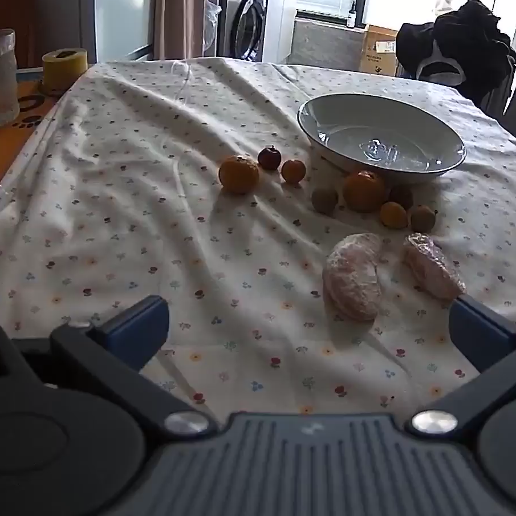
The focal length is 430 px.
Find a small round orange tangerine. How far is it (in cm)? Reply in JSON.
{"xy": [238, 174], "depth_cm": 40.1}
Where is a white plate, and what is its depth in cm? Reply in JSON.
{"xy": [390, 137], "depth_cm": 55.0}
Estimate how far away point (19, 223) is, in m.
0.315
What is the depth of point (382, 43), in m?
2.591
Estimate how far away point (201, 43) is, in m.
1.516
